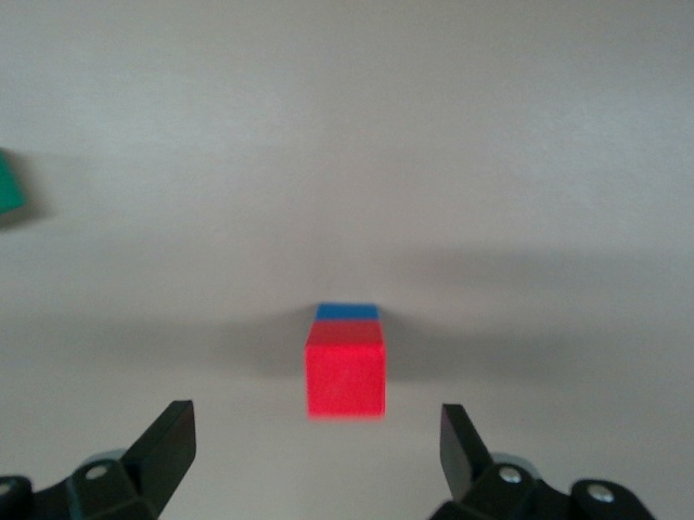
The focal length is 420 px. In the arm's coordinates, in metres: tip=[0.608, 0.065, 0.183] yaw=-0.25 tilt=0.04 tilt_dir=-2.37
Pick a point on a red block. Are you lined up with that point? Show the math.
Red block: at (345, 351)
Spot straight below the gripper: (337, 310)
Offset right in the picture ≈ 0.006 m
Offset up in the picture ≈ -0.008 m
Picture right, in the arm's axes = (cos(yaw), sin(yaw)) = (cos(-0.25), sin(-0.25)) = (0.969, -0.247)
Picture up, in the arm's axes = (-sin(yaw), cos(yaw)) = (0.247, 0.969)
Move = offset right × picture right + offset up × picture up = 0.006 × (0.969, -0.247) + (-0.008) × (0.247, 0.969) = (0.004, -0.009) m
Goal = tip + move = (0.608, 0.065) + (0.004, -0.009) = (0.612, 0.056) m
Length of the move = √(0.004² + (-0.009)²) = 0.010 m
Lined up (within 0.02 m)? 0.010 < 0.02, so yes
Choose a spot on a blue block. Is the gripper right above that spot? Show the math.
Blue block: at (329, 311)
Spot straight below the gripper: (337, 310)
Offset right in the picture ≈ -0.008 m
Offset up in the picture ≈ -0.003 m
Picture right, in the arm's axes = (cos(yaw), sin(yaw)) = (cos(-0.25), sin(-0.25)) = (0.969, -0.247)
Picture up, in the arm's axes = (-sin(yaw), cos(yaw)) = (0.247, 0.969)
Move = offset right × picture right + offset up × picture up = -0.008 × (0.969, -0.247) + (-0.003) × (0.247, 0.969) = (-0.008, -0.001) m
Goal = tip + move = (0.608, 0.065) + (-0.008, -0.001) = (0.600, 0.064) m
Length of the move = √((-0.008)² + (-0.001)²) = 0.008 m
Lined up (within 0.02 m)? 0.008 < 0.02, so yes
